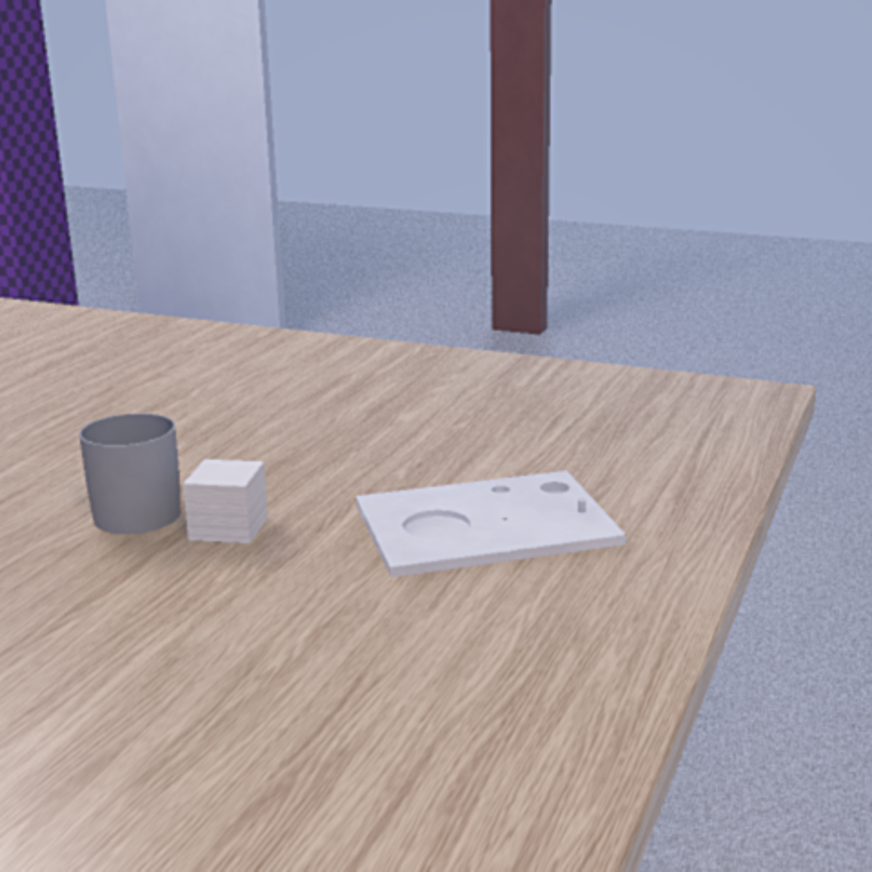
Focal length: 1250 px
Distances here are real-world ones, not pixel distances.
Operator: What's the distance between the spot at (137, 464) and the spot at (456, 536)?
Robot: 24 cm
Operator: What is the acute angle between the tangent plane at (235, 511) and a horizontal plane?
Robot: 90°
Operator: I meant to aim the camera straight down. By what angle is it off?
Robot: 69°
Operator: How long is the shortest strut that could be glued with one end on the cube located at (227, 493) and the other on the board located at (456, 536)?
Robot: 7 cm
